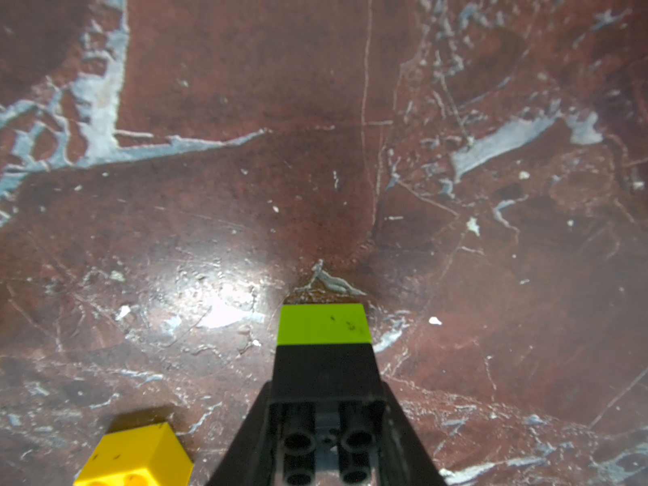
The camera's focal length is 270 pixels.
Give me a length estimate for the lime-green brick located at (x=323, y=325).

3.2 centimeters.

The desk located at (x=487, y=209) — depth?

9.8 centimeters.

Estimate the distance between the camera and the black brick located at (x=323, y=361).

8.4 centimeters.

